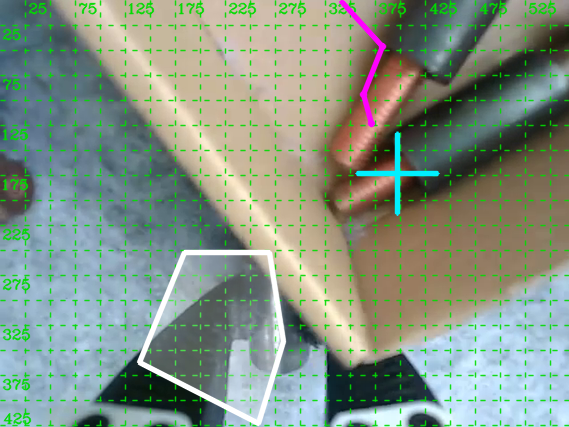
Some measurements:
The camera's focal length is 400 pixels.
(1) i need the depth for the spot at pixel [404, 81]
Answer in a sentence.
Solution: I'd estimate 3.2 in.
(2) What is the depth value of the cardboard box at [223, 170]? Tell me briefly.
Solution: 1.8 in, roughly.
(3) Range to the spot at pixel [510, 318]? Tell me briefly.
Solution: Estimated at 4.5 in.
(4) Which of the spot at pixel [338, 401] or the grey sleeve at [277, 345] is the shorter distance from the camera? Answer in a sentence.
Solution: The spot at pixel [338, 401] is in front.
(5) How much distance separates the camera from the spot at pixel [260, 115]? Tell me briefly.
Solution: Somewhere near 3.3 in.
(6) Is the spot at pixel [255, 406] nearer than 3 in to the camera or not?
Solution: no
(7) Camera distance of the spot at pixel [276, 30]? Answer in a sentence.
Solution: I'd estimate 3.3 in.
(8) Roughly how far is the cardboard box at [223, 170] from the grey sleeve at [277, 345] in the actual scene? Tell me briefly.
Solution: Best guess: 2.7 in.
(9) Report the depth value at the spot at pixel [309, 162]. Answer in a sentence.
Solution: The camera is 3.8 in from the spot at pixel [309, 162].
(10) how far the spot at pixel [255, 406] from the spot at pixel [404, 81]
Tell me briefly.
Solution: About 4.2 in, straight-line.
